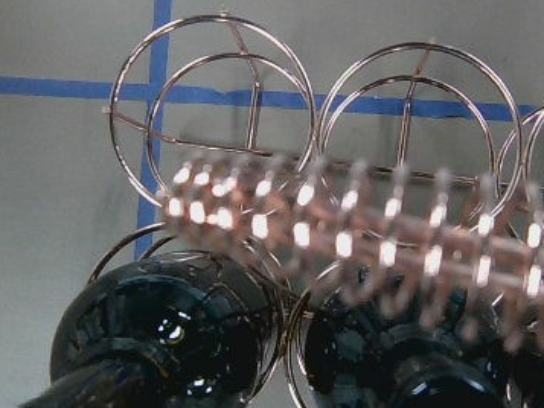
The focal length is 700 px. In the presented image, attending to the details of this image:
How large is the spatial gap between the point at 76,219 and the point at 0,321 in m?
0.073

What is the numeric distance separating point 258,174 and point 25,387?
371mm

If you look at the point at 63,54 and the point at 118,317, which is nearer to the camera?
the point at 118,317

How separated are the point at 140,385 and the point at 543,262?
0.126m

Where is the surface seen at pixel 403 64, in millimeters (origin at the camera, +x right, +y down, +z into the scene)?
(75, -80, 402)

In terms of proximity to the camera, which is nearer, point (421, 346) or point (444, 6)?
point (421, 346)

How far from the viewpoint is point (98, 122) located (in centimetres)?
42.2

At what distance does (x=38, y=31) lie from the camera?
42.9 cm

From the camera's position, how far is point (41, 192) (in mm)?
423

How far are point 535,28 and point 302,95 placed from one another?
14.0 centimetres

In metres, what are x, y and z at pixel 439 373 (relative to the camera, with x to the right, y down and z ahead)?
(0.036, 0.036, 0.148)

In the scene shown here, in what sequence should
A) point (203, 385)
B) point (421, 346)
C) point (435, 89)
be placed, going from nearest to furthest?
1. point (421, 346)
2. point (203, 385)
3. point (435, 89)

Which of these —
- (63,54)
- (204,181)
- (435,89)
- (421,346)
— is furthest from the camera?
(63,54)

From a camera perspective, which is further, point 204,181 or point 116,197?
point 116,197

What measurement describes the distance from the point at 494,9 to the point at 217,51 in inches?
6.38

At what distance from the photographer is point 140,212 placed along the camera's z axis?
41.6 cm

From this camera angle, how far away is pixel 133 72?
421 millimetres

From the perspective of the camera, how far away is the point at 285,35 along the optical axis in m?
0.411

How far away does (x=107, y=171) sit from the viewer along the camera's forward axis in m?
0.419

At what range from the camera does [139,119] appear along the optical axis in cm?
41.9

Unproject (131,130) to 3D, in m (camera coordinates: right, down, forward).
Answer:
(-0.081, -0.043, 0.420)

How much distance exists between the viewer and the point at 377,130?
1.315 feet

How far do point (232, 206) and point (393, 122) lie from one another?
32.2cm
